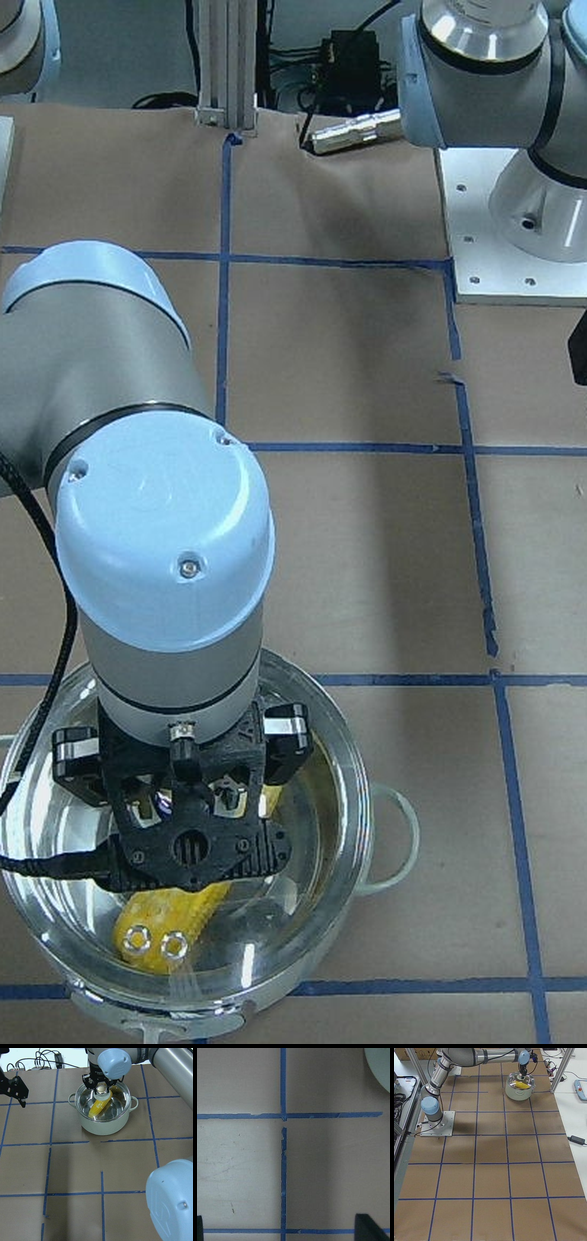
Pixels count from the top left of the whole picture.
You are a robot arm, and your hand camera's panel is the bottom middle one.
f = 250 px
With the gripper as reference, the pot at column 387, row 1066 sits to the right.
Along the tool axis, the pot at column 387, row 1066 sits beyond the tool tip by 22.1 cm.
